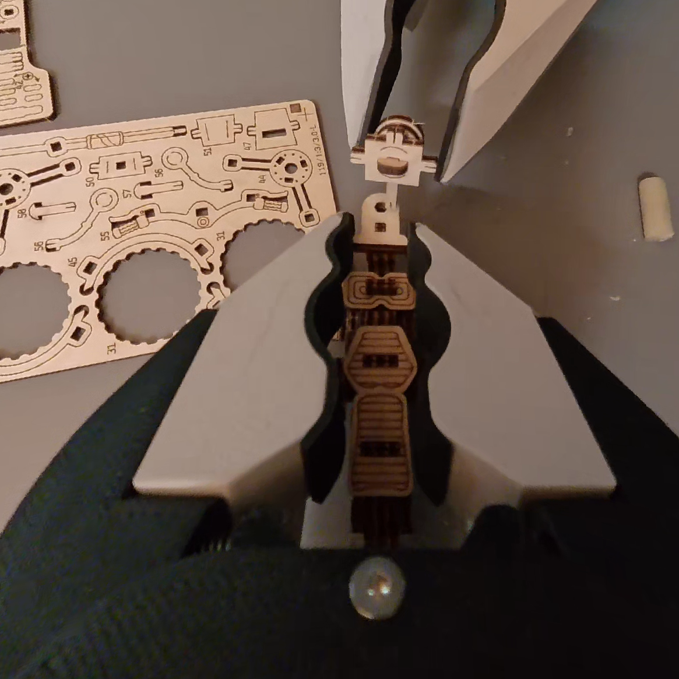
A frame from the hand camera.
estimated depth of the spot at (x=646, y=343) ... 16.8 centimeters
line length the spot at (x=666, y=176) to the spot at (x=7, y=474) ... 26.2 centimeters
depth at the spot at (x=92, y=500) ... 7.0 centimeters
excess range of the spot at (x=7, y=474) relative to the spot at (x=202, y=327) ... 6.7 centimeters
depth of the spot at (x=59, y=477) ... 7.3 centimeters
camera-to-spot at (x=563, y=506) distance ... 6.4 centimeters
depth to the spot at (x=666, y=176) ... 17.8 centimeters
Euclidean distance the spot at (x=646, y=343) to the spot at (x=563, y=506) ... 13.6 centimeters
